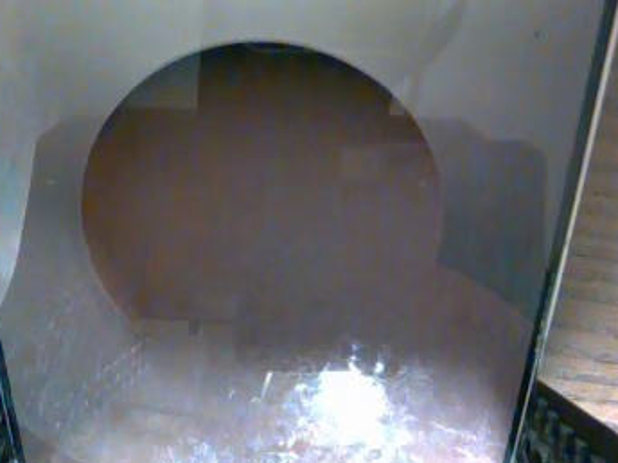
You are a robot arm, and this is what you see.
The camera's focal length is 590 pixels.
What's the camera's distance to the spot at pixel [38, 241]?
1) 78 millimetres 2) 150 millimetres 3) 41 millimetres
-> 1
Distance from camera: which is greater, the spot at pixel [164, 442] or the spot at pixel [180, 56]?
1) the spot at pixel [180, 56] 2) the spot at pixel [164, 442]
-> 2
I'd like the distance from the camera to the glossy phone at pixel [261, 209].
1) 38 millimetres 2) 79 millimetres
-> 2
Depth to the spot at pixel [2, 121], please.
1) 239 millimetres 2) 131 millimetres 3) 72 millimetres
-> 3
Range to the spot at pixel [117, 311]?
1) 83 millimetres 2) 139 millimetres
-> 1
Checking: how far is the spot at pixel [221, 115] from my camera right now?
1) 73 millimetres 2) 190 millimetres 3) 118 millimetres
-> 1
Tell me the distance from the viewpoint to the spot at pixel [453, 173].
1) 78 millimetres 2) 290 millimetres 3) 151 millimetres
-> 1
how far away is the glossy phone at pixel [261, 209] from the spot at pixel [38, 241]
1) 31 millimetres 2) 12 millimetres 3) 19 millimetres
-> 1
